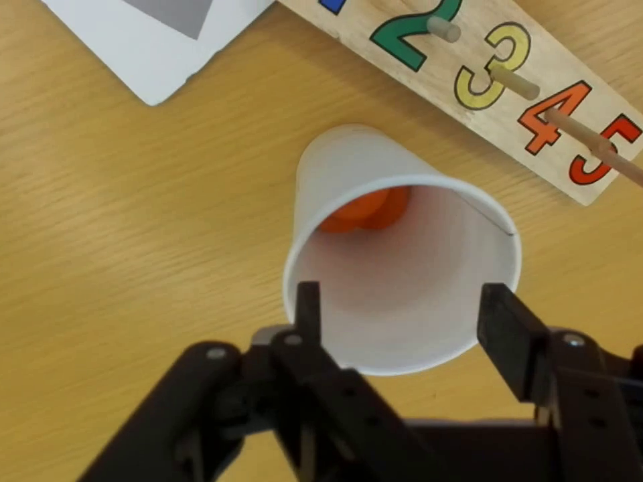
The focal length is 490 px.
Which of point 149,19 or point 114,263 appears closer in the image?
point 149,19

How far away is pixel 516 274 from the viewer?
0.176m

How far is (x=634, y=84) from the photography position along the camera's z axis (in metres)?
0.264

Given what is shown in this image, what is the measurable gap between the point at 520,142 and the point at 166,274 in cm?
20.9

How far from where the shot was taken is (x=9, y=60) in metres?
0.220

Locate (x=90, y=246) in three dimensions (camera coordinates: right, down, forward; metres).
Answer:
(-0.129, 0.003, 0.272)

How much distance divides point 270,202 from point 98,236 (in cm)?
9.7

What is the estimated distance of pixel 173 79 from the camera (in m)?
0.230

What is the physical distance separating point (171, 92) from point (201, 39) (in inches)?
1.13

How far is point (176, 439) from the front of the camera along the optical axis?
88 millimetres

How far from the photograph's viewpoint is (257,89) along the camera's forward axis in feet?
0.788

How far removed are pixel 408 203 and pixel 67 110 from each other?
17.6cm

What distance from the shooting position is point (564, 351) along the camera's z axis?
0.120 metres

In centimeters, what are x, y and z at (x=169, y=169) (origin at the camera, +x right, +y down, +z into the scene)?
(-8.0, -3.8, 25.6)

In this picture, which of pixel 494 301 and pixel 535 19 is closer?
pixel 494 301

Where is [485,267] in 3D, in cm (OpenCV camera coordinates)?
(6.4, 1.0, 19.4)

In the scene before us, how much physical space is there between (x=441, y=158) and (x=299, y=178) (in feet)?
0.286

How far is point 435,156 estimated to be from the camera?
270 mm

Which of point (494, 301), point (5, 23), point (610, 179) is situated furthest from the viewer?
point (610, 179)

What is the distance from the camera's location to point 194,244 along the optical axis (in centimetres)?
27.9

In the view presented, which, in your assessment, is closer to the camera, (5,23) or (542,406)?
(542,406)

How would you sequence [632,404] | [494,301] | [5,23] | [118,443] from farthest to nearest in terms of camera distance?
[5,23], [494,301], [632,404], [118,443]

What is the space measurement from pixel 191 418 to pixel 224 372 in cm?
1.6
